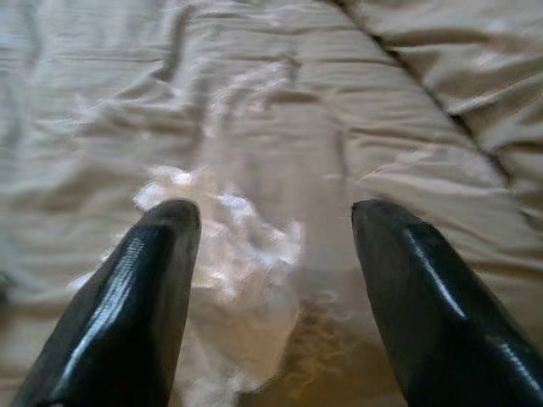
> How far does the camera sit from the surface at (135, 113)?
~0.30 m
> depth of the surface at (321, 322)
~0.21 m
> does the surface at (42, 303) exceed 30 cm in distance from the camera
No
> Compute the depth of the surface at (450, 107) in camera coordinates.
~0.35 m
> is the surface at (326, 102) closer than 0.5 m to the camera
Yes
